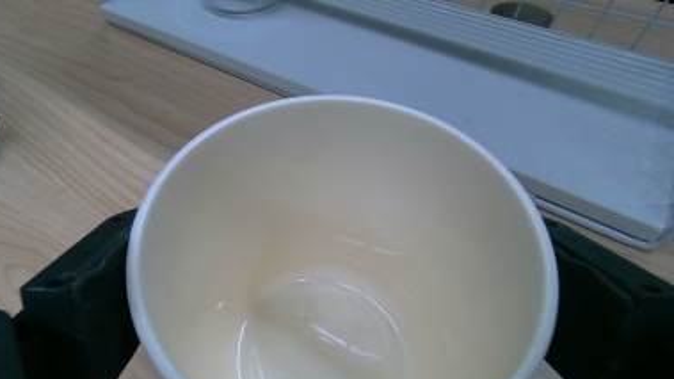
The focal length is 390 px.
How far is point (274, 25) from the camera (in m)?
0.279
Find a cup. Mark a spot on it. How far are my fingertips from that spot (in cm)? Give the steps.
Where the fingertips would meet: pixel (326, 235), depth: about 11.2 cm
Cup: pixel (342, 289), depth: about 13.1 cm
Ahead = object depth - fingertip depth = 13.1 - 11.2 = 1.9 cm
Right of the fingertips: about 0.7 cm
Down from the fingertips: about 1.9 cm
Distance = sqrt(ahead^2 + right^2 + down^2) = sqrt(1.9^2 + 0.7^2 + 1.9^2) = 2.8 cm
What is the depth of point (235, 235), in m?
0.106
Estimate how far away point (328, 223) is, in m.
0.119
